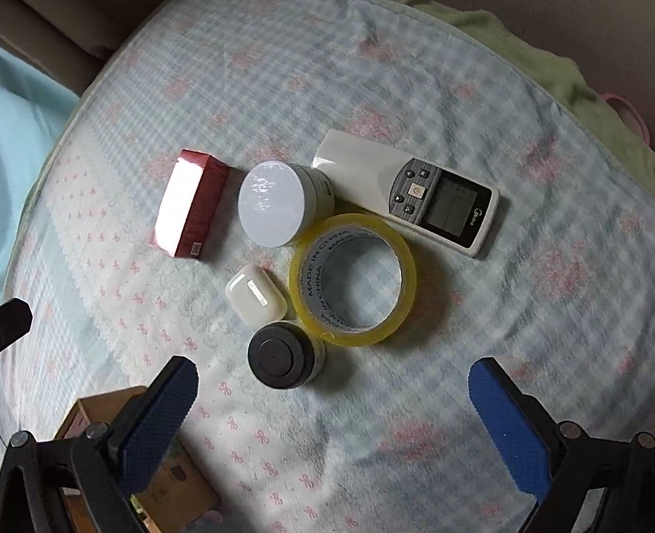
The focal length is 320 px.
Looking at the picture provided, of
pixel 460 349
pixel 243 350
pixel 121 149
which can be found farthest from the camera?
pixel 121 149

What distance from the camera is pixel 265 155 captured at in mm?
238

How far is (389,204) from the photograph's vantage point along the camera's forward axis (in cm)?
19.4

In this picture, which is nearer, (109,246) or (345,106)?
(345,106)

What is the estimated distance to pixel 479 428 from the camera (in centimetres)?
16.8

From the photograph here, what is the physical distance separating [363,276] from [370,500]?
6.95 inches

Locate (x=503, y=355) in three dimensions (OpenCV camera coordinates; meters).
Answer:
(0.102, 0.053, 0.163)

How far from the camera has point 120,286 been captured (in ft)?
1.164

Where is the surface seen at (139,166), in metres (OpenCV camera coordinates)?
(-0.232, -0.122, 0.333)

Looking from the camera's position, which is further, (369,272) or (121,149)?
(121,149)

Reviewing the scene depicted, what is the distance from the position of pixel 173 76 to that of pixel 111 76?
0.804 feet

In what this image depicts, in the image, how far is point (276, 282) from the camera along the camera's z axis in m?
0.235

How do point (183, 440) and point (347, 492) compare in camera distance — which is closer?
point (347, 492)

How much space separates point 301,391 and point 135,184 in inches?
12.15

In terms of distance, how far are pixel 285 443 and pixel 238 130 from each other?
267mm

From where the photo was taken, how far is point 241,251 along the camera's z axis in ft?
0.824

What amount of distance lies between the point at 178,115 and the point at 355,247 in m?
0.250

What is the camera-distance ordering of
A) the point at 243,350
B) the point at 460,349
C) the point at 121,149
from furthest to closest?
the point at 121,149 → the point at 243,350 → the point at 460,349

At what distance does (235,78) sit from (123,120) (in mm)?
241

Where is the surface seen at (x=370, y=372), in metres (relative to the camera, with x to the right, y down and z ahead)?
(0.028, 0.069, 0.202)

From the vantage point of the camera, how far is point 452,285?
17.8 cm

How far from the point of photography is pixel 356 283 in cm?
20.7

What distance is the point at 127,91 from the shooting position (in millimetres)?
365
